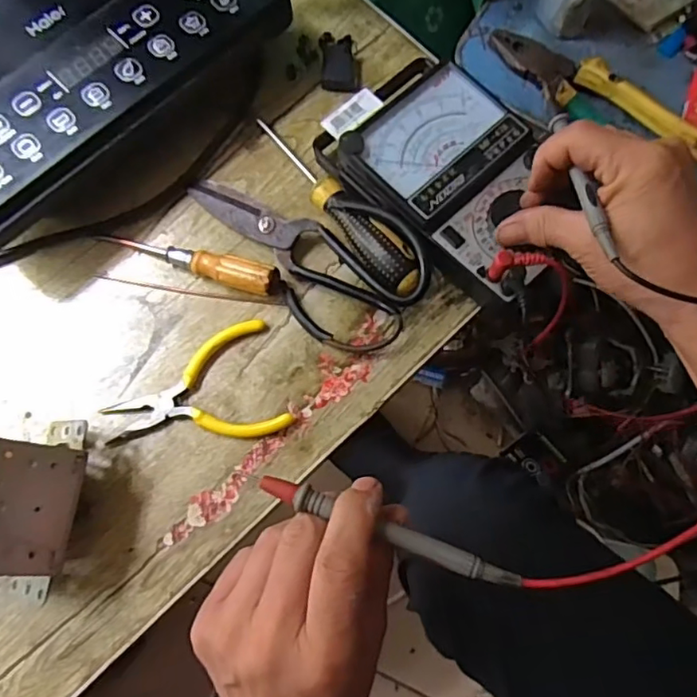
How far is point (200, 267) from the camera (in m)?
0.40
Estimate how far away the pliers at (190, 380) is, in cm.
39.1
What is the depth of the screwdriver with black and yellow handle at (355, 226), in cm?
42.1
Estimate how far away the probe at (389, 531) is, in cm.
26.8
